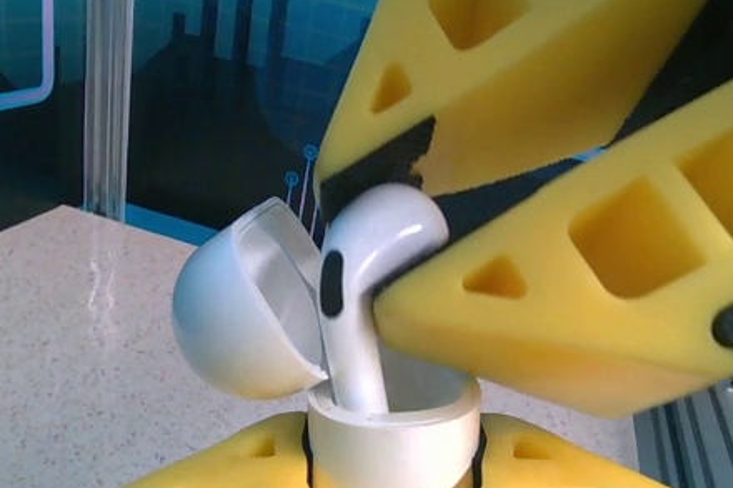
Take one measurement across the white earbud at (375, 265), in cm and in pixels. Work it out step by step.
Physical span: about 2.6 cm
Opposite edges: (333, 391), (404, 184)
Apparent span = sqrt((404 - 333)^2 + (391 - 184)^2) = 219 px
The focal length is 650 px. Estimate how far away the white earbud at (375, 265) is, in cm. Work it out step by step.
Distance from the camera = focal length * physical span / apparent span = 650 * 2.6 / 219 = 7.7 cm
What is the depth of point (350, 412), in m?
0.073
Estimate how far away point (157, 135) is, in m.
0.827
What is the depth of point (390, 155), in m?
0.078
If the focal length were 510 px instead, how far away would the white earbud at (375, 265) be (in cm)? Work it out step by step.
Distance from the camera = focal length * physical span / apparent span = 510 * 2.6 / 219 = 6.1 cm
